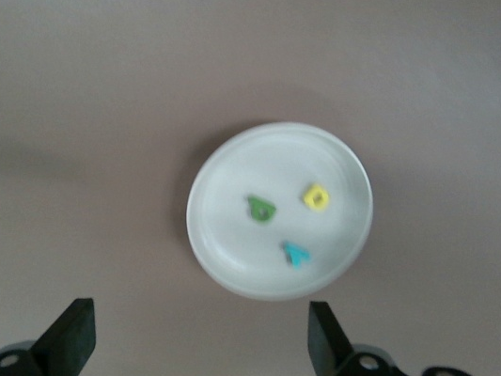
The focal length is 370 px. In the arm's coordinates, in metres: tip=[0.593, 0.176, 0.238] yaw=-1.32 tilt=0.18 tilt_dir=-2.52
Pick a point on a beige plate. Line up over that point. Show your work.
Beige plate: at (227, 259)
Where the gripper would land: (201, 176)
Gap right in the picture ≈ 0.025 m
Gap up in the picture ≈ -0.102 m
Picture right, in the arm's axes = (cos(yaw), sin(yaw)) = (cos(-1.32), sin(-1.32)) = (0.248, -0.969)
Picture up, in the arm's axes = (-sin(yaw), cos(yaw)) = (0.969, 0.248)
Move = gap right * picture right + gap up * picture up = 0.025 * (0.248, -0.969) + (-0.102) * (0.969, 0.248) = (-0.093, -0.050) m
Target = tip + move = (0.593, 0.176) + (-0.093, -0.050) = (0.500, 0.126) m
Length of the move = sqrt((-0.093)^2 + (-0.050)^2) = 0.106 m
Lined up before moving (within 0.02 m)? 0.106 >= 0.02, so no
